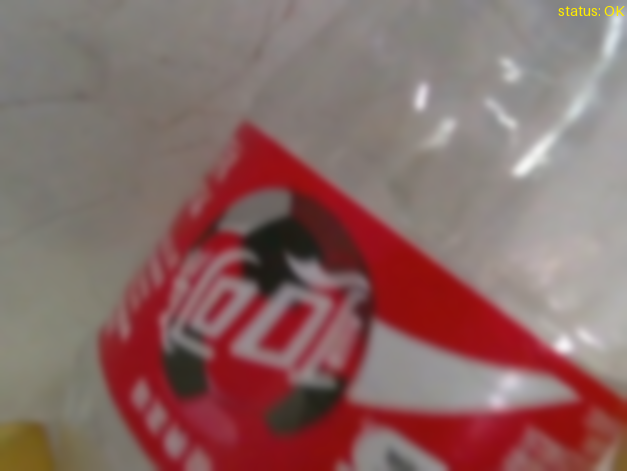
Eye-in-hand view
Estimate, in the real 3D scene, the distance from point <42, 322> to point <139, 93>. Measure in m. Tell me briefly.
0.042 metres or so.
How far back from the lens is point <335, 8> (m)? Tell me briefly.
Somewhere near 0.099 metres.
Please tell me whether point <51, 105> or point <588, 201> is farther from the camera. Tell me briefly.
It would be point <588, 201>.
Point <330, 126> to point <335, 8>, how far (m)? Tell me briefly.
Around 0.019 metres.
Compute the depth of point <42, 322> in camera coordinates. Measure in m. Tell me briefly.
About 0.103 metres.
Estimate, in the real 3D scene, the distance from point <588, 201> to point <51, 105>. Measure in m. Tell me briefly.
Just about 0.100 metres.
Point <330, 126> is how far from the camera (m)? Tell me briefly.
0.104 metres.
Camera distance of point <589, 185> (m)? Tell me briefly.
0.116 metres or so.
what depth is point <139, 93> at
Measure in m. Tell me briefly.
Around 0.097 metres.
